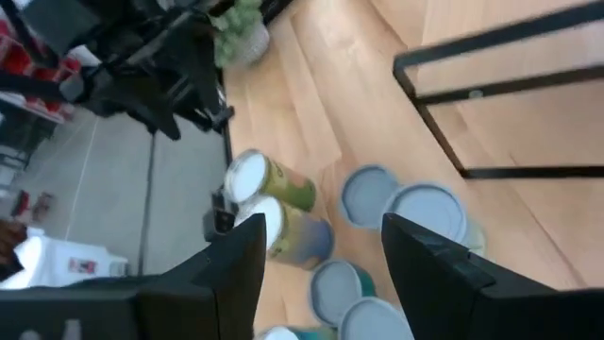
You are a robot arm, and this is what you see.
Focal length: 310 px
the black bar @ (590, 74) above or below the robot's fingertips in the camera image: above
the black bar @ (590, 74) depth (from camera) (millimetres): 148
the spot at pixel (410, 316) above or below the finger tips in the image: below
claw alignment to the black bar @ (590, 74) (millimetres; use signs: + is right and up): [+131, +48]
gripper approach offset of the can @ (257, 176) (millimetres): 224
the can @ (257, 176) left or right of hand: left
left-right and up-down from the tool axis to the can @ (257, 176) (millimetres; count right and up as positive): [-59, -69]
